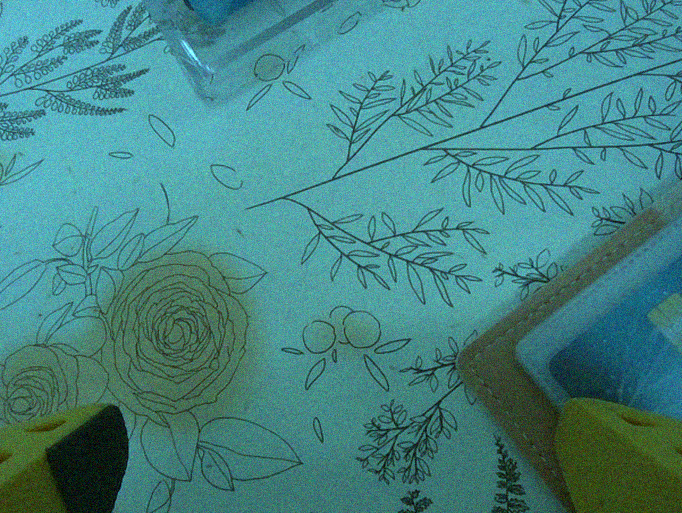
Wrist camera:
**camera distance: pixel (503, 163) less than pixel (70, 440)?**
no

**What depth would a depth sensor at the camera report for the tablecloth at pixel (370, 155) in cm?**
11.8 cm

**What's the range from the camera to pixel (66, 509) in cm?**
7.5 cm

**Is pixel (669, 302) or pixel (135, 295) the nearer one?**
pixel (669, 302)

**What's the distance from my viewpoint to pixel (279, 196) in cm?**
11.8 cm

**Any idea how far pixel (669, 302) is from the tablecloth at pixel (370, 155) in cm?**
7.5 cm

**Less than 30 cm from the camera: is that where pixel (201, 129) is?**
yes

